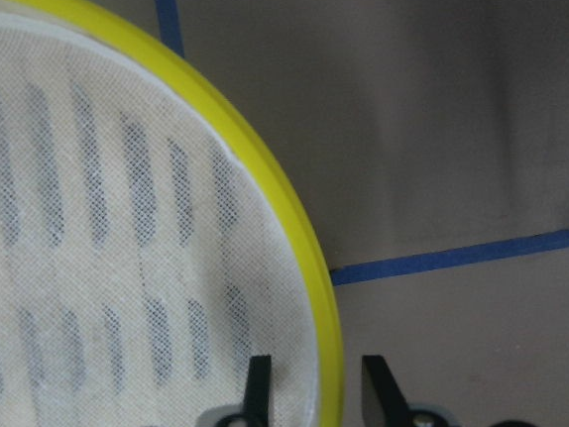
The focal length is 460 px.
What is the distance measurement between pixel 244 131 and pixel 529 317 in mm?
209

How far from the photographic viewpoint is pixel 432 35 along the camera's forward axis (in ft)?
0.76

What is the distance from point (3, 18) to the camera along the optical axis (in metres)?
0.14

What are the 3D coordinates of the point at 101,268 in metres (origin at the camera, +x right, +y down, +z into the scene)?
(-0.063, 0.019, 0.158)

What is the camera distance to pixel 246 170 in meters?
0.14

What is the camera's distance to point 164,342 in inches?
6.40

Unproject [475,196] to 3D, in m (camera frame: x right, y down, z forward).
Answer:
(0.102, -0.009, 0.244)

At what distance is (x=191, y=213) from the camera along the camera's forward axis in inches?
6.15

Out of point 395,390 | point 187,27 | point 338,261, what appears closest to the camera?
point 395,390

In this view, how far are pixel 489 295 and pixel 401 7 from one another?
0.16 metres

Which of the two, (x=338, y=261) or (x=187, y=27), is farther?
(x=338, y=261)

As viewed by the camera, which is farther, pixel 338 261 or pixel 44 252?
pixel 338 261

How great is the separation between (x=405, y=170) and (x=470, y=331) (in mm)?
98

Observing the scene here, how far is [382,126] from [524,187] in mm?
85

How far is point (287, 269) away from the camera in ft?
0.51

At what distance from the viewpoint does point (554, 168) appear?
0.802 feet

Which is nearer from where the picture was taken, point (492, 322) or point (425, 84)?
point (425, 84)

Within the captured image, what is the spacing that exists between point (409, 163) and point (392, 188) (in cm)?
1.6

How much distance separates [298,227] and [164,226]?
51 millimetres

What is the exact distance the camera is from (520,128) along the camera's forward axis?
240mm

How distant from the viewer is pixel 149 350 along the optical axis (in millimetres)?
163

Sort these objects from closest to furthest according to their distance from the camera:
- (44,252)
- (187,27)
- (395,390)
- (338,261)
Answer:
(395,390) → (44,252) → (187,27) → (338,261)

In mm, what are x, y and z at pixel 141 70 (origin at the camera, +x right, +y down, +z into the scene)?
(-45, -45, 145)
